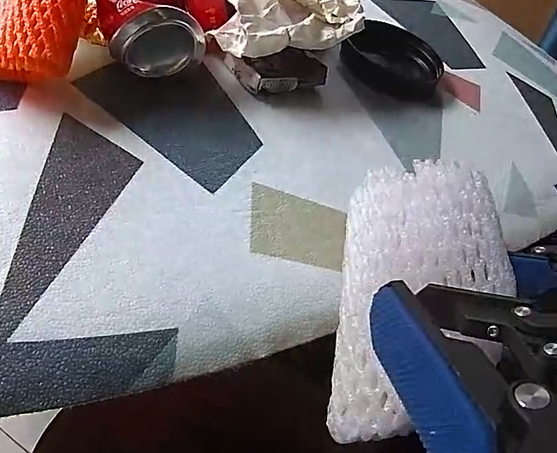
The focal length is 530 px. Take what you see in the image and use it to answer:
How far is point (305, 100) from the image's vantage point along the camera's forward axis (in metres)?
0.376

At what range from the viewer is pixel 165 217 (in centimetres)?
27.1

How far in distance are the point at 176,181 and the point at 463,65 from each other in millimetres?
351

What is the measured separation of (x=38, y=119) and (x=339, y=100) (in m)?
0.218

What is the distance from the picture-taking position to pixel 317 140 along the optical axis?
0.350 m

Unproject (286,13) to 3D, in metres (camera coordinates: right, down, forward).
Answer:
(0.010, -0.147, 0.346)

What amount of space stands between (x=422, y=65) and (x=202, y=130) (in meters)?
0.241

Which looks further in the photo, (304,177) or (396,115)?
(396,115)

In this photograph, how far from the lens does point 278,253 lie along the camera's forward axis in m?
0.279

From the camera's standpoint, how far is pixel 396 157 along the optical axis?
1.189 feet

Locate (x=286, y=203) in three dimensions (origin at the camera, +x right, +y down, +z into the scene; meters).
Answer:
(0.005, -0.013, 0.305)

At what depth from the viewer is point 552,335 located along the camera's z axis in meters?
0.173

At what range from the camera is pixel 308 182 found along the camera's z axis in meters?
0.320

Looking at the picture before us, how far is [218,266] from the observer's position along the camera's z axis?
0.263 metres

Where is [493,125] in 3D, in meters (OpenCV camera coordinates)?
(0.194, -0.080, 0.434)

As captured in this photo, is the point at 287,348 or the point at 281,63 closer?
the point at 287,348

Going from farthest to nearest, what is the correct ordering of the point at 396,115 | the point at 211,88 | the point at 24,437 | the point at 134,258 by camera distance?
the point at 24,437 > the point at 396,115 > the point at 211,88 > the point at 134,258

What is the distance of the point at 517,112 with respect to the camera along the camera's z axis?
1.524ft

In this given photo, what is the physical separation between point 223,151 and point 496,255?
0.572ft

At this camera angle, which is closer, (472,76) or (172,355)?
(172,355)

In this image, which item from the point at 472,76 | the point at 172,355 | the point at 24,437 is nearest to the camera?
the point at 172,355

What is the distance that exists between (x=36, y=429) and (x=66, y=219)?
50.7cm

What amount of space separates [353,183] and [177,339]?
15.6 centimetres
